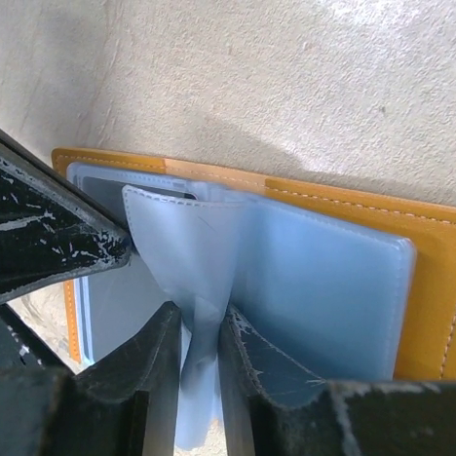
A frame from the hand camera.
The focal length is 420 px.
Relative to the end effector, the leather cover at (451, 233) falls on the right.
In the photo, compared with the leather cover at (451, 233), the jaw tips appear lower.
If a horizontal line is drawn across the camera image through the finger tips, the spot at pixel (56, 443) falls below it.
